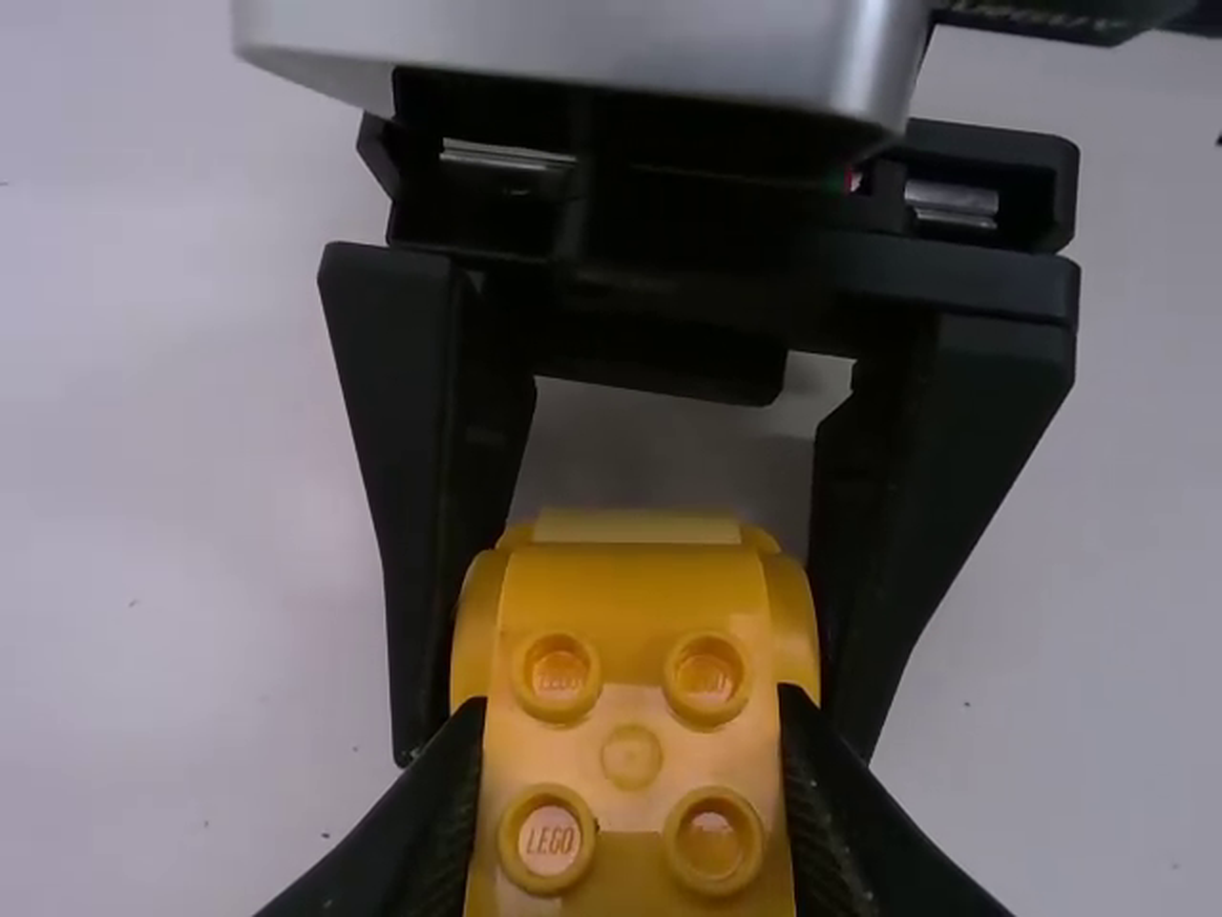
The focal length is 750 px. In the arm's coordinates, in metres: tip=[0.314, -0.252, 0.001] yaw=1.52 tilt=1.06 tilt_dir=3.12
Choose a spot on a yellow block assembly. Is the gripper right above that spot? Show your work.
Yellow block assembly: pixel (631, 757)
Going straight down, the gripper lands at: (631, 736)
Error right in the image ≈ 0.001 m
Error up in the image ≈ -0.006 m
Image right, in the arm's axes = (cos(yaw), sin(yaw)) = (cos(1.52), sin(1.52)) = (0.051, 0.999)
Image up, in the arm's axes = (-sin(yaw), cos(yaw)) = (-0.999, 0.051)
Move = error right × image right + error up × image up = 0.001 × (0.051, 0.999) + (-0.006) × (-0.999, 0.051) = (0.006, 0.001) m
New position = tip + move = (0.314, -0.252) + (0.006, 0.001) = (0.320, -0.251) m
Length of the move = √(0.006² + 0.001²) = 0.006 m
Lined up (within 0.02 m)? 0.006 < 0.02, so yes
